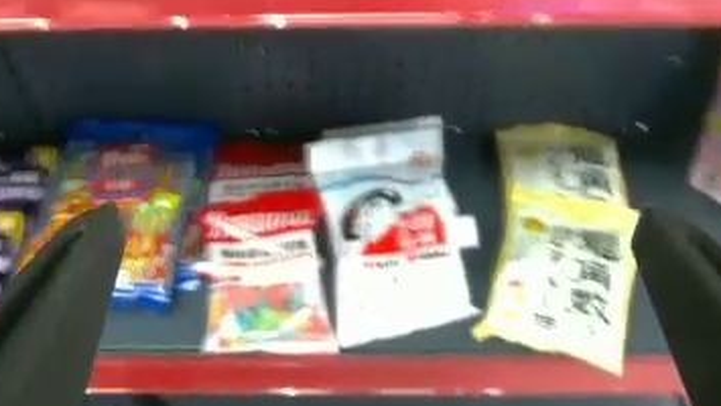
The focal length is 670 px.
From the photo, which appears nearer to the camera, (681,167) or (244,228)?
(244,228)

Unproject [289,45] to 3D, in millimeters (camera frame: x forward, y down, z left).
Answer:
(729, -167, 77)

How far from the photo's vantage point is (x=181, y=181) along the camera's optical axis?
0.73 meters

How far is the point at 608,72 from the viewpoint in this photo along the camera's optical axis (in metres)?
0.76

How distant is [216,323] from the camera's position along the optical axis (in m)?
0.64

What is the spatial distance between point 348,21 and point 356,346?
388 millimetres

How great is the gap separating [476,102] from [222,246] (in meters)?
0.33

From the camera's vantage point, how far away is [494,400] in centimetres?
101.5

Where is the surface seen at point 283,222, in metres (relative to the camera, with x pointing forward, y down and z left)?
(0.675, 0.021, 0.079)

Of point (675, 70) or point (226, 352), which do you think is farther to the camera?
point (675, 70)

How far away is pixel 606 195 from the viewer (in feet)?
2.42

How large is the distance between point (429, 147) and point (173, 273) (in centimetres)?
29.8

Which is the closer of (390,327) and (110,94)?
(390,327)

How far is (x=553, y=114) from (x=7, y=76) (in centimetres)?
62.5

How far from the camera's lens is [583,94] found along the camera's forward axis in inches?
30.81

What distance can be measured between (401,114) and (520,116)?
0.456 ft

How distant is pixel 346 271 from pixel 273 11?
377 millimetres

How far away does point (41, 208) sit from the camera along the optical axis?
705 millimetres

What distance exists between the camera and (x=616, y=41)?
730 mm

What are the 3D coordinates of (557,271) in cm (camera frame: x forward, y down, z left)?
(67.0, 6.8, -19.3)

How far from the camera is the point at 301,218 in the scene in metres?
0.68
